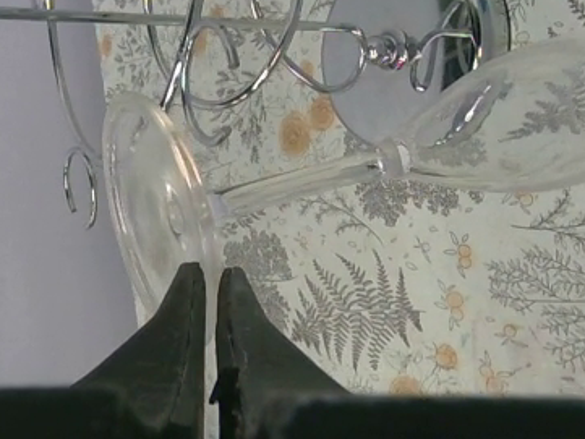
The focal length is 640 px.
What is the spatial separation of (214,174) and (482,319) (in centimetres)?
32.4

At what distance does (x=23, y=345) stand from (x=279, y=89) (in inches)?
20.62

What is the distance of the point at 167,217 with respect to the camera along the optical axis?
0.161m

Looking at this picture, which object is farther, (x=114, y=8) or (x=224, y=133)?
(x=114, y=8)

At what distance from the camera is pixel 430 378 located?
1.589 ft

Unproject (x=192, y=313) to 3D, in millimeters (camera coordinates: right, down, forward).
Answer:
(-18, 16, 110)

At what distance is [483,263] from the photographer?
43.7cm

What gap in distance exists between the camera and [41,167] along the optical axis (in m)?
0.851

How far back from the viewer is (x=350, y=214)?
0.522 m

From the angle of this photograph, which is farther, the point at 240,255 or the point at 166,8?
the point at 166,8

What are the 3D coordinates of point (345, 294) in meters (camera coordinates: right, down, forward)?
(0.043, 0.062, 0.539)

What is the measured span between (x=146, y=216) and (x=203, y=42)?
1.683 ft

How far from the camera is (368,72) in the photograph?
0.463m

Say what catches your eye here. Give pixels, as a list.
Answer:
- wine glass (569, 114)

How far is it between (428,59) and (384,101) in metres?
0.045

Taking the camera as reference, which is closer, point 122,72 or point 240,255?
point 240,255

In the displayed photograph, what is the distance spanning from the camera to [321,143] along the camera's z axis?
53.6 cm

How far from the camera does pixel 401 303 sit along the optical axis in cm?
49.6
